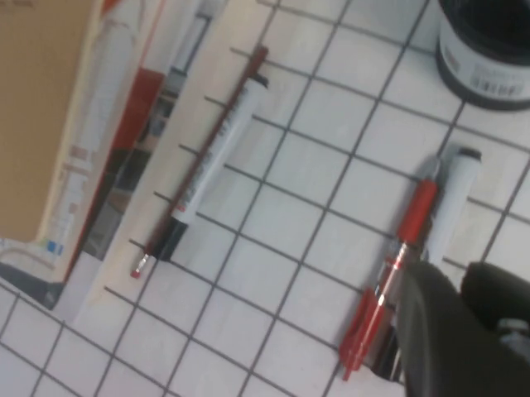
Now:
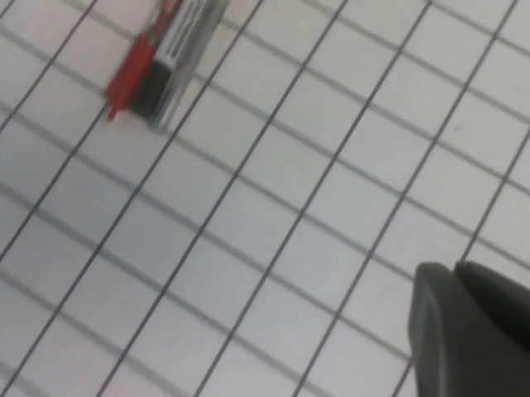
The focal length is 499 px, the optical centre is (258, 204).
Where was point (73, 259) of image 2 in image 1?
out of view
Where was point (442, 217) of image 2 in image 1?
out of view
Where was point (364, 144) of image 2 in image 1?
out of view
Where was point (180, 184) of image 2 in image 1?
out of view
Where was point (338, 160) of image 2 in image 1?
out of view
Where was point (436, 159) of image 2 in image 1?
out of view
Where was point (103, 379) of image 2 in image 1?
out of view
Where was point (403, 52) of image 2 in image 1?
out of view
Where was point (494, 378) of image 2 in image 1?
on the gripper
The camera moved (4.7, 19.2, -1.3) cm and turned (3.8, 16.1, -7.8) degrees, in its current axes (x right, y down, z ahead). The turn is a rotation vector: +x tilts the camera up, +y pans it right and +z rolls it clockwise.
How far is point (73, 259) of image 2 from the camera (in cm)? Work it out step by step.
Match in image 1: out of view, so can't triangulate
Estimated depth ≈ 30.2 cm
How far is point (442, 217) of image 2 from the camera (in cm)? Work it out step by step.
Match in image 1: out of view, so can't triangulate
Estimated depth ≈ 29.9 cm
